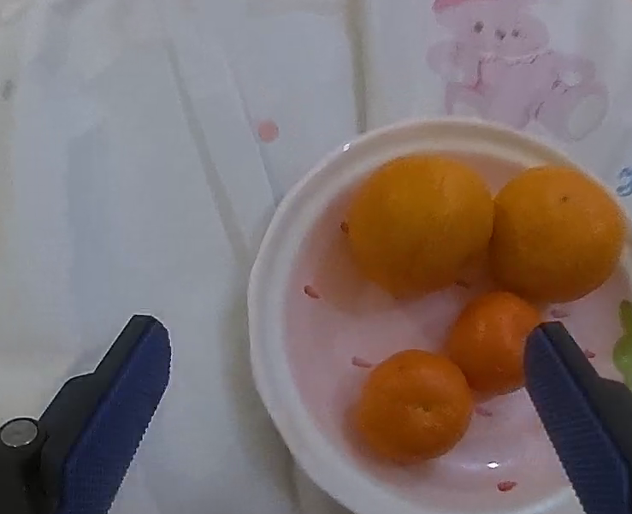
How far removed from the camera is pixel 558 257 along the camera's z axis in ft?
0.674

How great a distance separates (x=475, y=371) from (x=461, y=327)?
19 millimetres

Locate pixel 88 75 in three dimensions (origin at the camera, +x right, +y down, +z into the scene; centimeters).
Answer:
(-11.9, -9.0, 24.3)

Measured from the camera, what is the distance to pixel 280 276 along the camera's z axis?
218mm

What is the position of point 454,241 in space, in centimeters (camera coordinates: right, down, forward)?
(5.5, -0.6, 20.4)

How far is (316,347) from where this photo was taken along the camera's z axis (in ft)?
0.729

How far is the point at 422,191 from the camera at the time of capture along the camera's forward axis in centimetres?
20.0

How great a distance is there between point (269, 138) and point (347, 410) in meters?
0.132

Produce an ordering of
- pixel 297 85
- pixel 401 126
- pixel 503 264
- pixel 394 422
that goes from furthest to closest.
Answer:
1. pixel 297 85
2. pixel 401 126
3. pixel 503 264
4. pixel 394 422

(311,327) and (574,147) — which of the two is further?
(574,147)

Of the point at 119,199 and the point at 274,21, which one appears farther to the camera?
the point at 274,21

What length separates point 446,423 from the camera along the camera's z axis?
0.190 meters

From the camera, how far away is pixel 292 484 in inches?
7.86

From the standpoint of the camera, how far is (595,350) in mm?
231

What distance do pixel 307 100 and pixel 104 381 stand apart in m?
0.200

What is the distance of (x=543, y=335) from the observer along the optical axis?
0.106m

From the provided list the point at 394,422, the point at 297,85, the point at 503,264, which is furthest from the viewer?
the point at 297,85

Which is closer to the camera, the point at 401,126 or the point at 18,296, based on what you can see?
the point at 18,296

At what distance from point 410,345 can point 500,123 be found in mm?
131

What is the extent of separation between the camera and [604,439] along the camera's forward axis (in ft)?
0.244

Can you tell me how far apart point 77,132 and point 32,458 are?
0.193 m

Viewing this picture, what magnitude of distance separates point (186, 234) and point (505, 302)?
0.459 feet

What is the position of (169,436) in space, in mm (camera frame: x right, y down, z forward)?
(-58, 72, 196)
